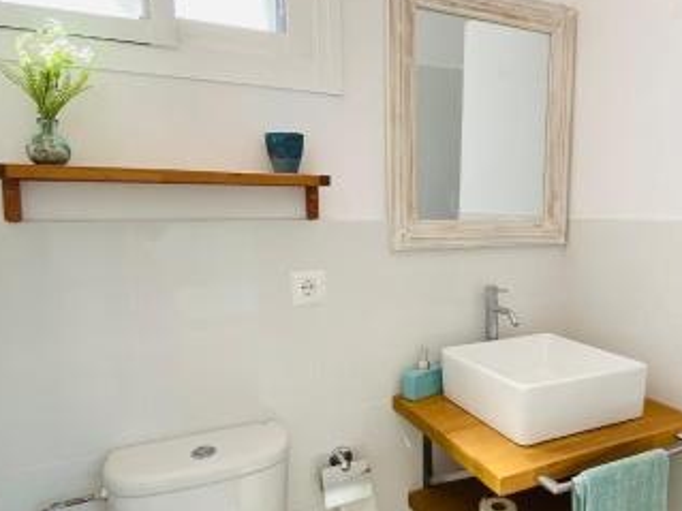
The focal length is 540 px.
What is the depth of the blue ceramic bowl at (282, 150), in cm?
124.0
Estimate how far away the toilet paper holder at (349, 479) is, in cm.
140.1
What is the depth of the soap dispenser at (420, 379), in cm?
147.3
